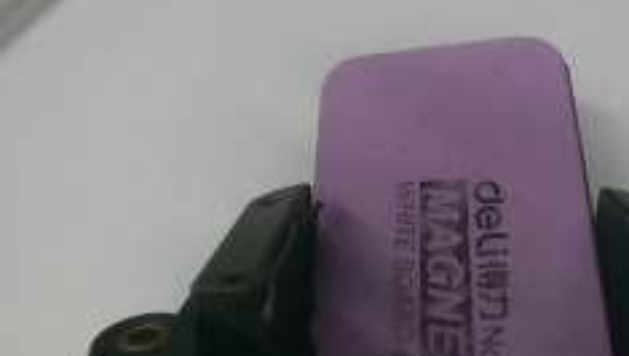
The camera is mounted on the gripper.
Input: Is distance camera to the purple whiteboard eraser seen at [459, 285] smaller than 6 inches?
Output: Yes
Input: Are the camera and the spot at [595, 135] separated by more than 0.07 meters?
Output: Yes
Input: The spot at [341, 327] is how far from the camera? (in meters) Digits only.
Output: 0.086
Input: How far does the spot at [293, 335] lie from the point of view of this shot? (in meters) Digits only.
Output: 0.080
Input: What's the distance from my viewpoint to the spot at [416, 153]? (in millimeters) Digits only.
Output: 94
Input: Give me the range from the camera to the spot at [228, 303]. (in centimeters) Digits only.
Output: 7.0
